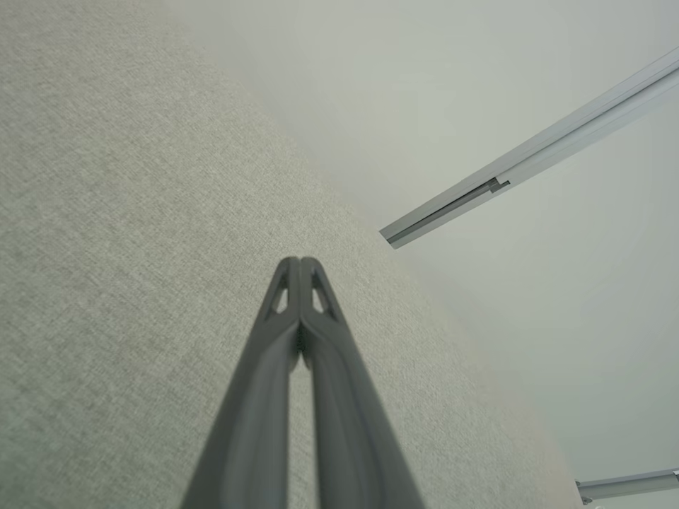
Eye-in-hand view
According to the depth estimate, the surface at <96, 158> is 17 cm from the camera.
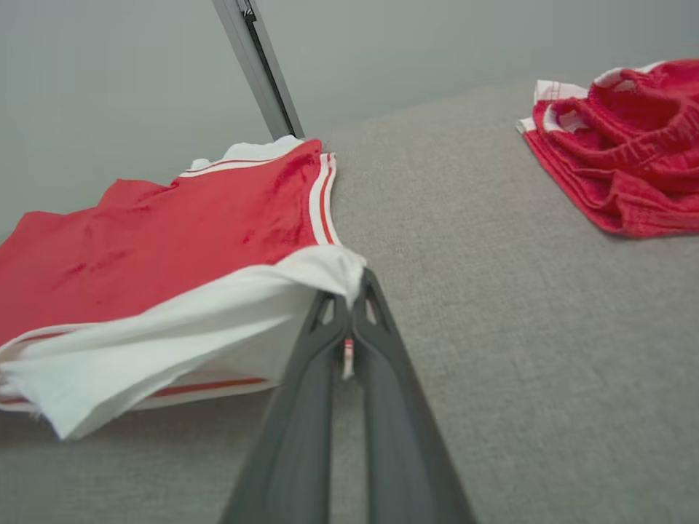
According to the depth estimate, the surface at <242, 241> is 26 cm from the camera.
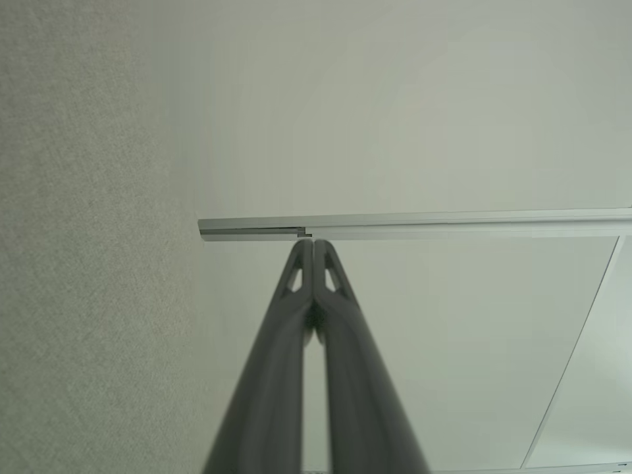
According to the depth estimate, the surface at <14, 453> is 16 cm from the camera.
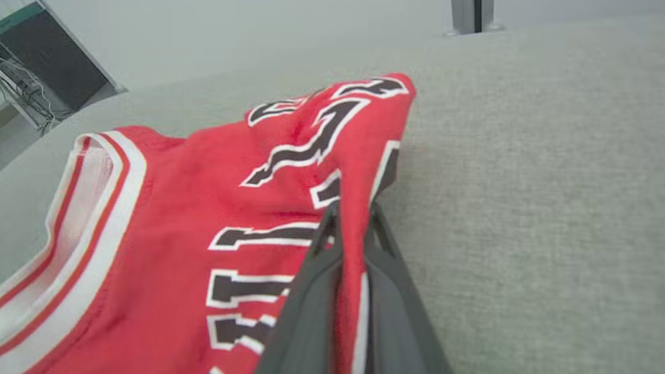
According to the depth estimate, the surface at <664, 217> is 11 cm from the camera.
